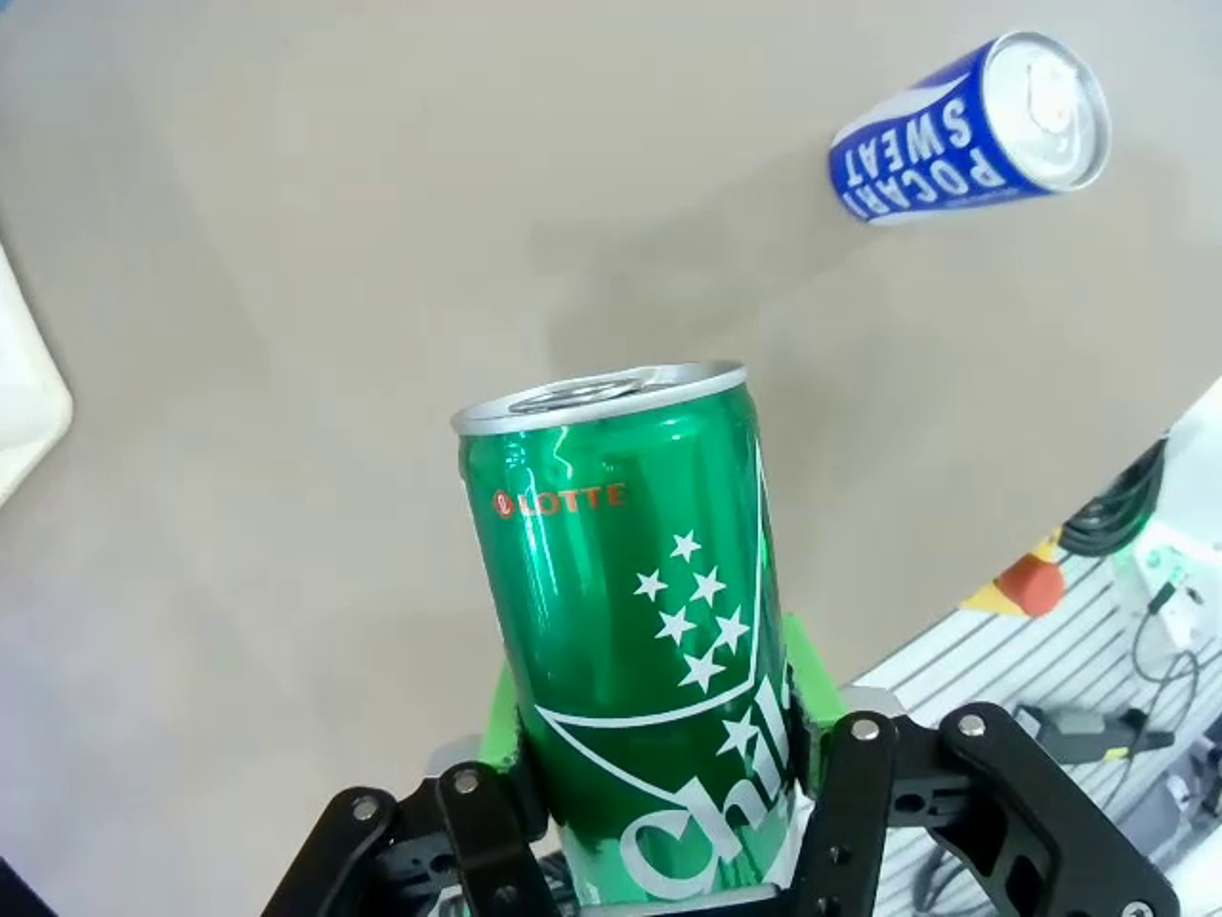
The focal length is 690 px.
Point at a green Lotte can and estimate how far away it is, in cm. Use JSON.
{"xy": [617, 491], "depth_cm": 9.5}
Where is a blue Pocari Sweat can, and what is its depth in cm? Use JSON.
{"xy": [1007, 125], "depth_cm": 16.0}
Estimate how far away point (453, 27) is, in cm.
25.7
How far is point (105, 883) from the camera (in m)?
0.345
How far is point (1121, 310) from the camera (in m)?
0.311
